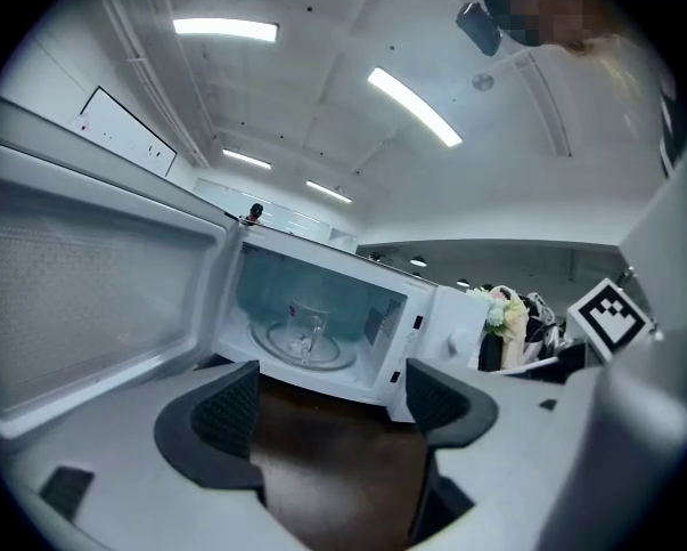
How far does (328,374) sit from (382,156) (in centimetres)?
440.2

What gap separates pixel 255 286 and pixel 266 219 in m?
4.997

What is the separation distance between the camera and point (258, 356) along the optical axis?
25.3 centimetres

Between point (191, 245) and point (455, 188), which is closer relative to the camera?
point (191, 245)

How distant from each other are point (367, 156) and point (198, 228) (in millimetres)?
4439

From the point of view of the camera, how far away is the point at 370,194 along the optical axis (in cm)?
516.2

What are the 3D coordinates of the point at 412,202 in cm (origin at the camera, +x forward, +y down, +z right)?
(386.6, -177.8, 170.0)

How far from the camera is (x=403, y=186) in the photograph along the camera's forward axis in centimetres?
426.6

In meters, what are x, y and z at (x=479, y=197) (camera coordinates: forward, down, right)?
(2.357, -1.312, 2.307)

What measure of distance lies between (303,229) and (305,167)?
6.258ft

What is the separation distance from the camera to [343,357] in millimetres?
353

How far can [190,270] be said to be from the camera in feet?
0.574

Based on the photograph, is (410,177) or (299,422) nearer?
(299,422)

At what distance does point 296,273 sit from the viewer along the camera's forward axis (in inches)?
19.93

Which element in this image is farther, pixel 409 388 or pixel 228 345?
pixel 228 345

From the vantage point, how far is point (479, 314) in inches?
9.40

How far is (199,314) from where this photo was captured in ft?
0.657
